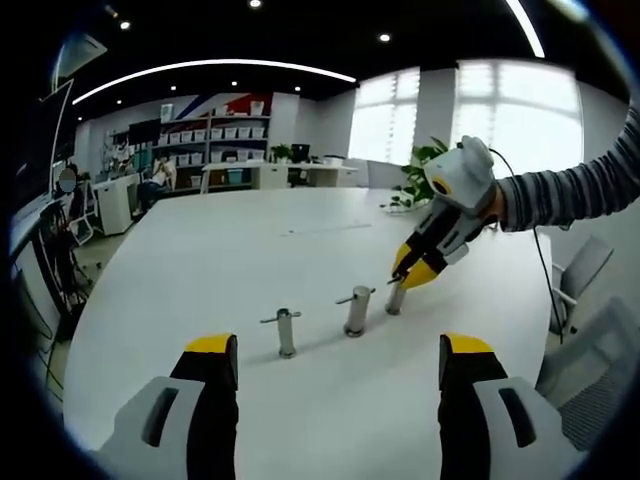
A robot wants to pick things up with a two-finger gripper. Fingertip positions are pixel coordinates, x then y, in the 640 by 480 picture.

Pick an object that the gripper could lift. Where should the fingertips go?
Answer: [[335, 300], [375, 326]]

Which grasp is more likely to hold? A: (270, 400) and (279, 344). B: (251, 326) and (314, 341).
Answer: B

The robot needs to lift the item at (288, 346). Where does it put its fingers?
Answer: [[241, 337], [321, 329]]

